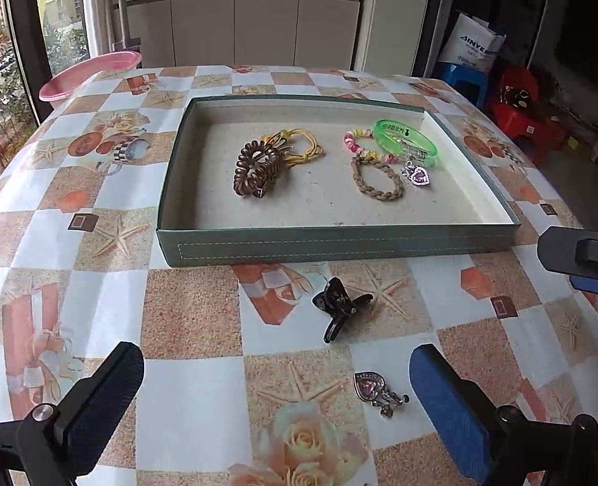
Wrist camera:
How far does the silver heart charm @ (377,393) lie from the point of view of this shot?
~16.1 cm.
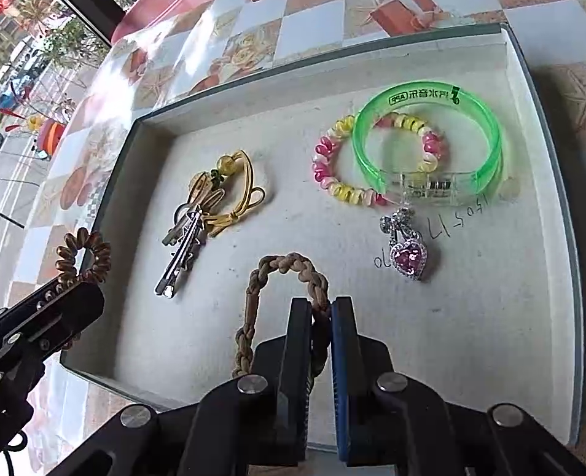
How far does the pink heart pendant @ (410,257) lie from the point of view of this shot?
~16.5 cm.
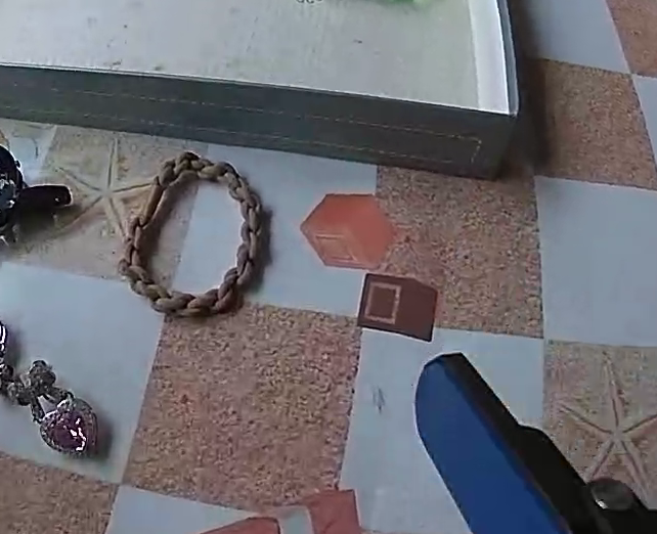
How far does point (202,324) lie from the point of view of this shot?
~20.2 cm.
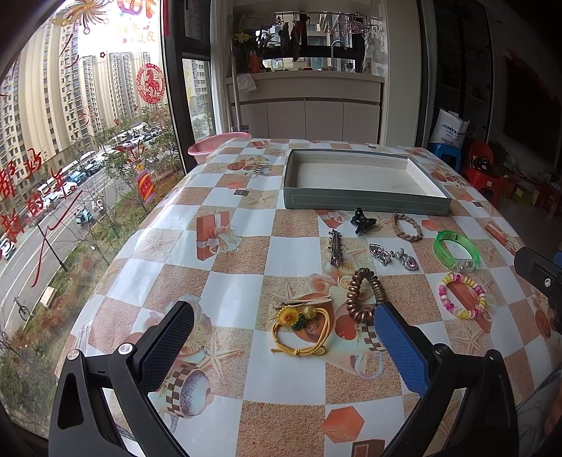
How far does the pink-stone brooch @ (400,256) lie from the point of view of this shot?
~22.8 cm.
